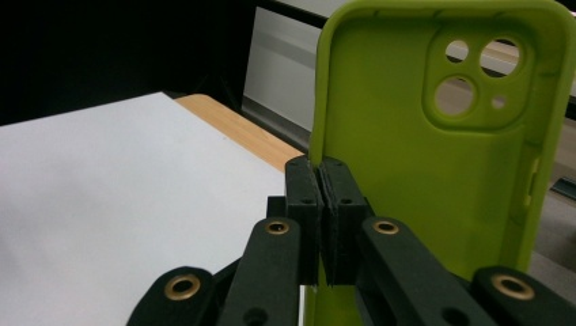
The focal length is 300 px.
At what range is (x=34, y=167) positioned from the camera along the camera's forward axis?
36.1 centimetres

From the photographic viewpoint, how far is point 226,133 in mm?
538

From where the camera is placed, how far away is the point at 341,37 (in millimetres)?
105

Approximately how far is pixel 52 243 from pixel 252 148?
0.30 metres

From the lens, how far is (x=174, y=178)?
392mm

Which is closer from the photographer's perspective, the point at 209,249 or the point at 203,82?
the point at 209,249

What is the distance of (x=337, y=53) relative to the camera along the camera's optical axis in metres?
0.11

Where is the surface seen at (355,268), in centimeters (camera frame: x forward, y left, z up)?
(7.3, -1.7, -2.6)

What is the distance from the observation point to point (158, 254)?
0.30 metres

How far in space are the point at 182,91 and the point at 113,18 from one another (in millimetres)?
450

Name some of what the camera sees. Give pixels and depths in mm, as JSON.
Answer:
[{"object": "green phone case", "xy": [436, 155], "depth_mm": 103}]

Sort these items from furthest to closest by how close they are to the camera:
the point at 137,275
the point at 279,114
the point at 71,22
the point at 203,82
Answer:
the point at 279,114 → the point at 203,82 → the point at 71,22 → the point at 137,275

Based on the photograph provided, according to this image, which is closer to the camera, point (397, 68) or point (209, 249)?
point (397, 68)

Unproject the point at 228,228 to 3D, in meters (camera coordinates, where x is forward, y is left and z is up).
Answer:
(0.341, 0.068, -0.077)

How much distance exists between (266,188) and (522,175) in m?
0.33

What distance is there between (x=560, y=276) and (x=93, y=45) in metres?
2.13

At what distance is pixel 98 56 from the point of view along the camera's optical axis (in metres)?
1.16

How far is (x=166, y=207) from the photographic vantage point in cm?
35.0
